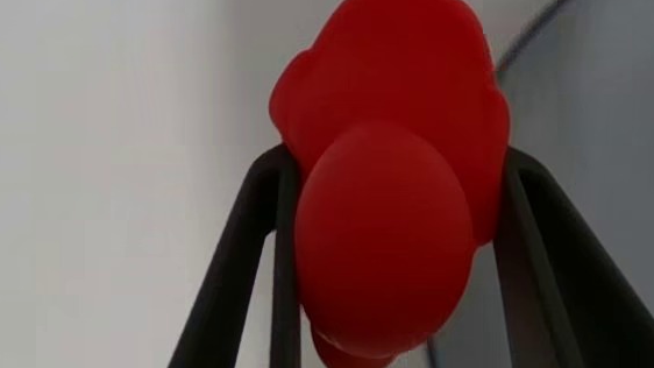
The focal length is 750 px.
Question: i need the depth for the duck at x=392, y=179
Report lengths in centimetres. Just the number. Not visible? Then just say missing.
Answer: 9.6

